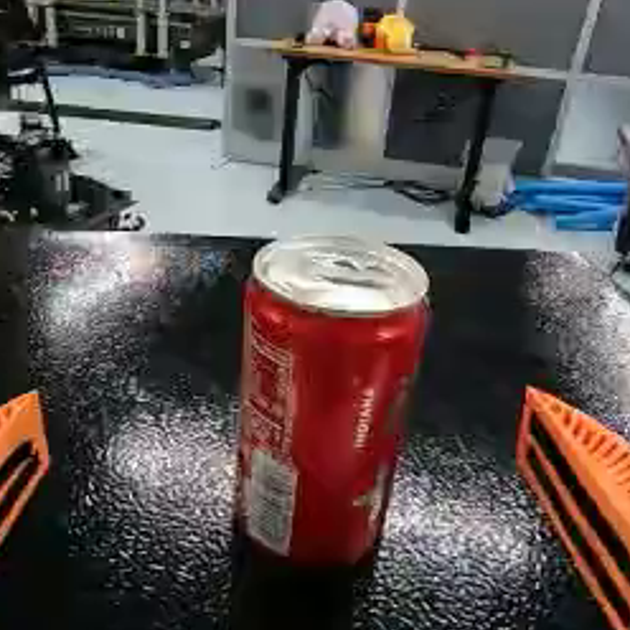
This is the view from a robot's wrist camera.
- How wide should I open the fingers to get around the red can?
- roughly 0.053 m
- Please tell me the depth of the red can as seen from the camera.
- roughly 0.178 m
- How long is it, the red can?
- roughly 0.117 m
